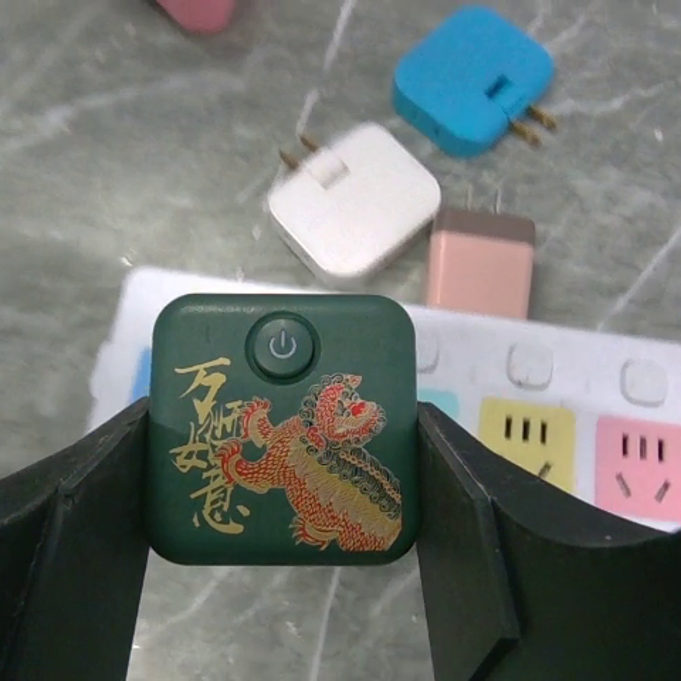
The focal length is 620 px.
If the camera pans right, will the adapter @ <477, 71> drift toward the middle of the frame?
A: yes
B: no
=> A: yes
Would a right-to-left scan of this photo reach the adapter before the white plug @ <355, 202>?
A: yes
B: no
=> A: yes
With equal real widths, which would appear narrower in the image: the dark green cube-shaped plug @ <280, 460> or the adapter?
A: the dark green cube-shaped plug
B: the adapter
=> B: the adapter
